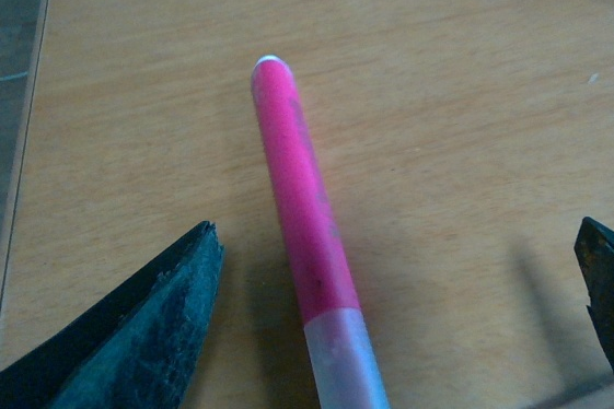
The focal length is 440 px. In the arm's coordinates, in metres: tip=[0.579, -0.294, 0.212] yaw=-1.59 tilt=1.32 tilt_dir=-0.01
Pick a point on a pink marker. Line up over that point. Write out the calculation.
Pink marker: pixel (346, 373)
Where the gripper would land: (381, 298)
Gap right in the image ≈ -0.010 m
Gap up in the image ≈ -0.022 m
Image right, in the arm's axes = (cos(yaw), sin(yaw)) = (cos(-1.59), sin(-1.59)) = (-0.019, -1.000)
Image up, in the arm's axes = (-sin(yaw), cos(yaw)) = (1.000, -0.019)
Move = gap right × image right + gap up × image up = -0.010 × (-0.019, -1.000) + (-0.022) × (1.000, -0.019) = (-0.022, 0.010) m
New position = tip + move = (0.579, -0.294) + (-0.022, 0.010) = (0.557, -0.284) m
Distance to move = √((-0.022)² + 0.010²) = 0.024 m
Already lined up (within 0.02 m)? 0.024 ≥ 0.02, so no
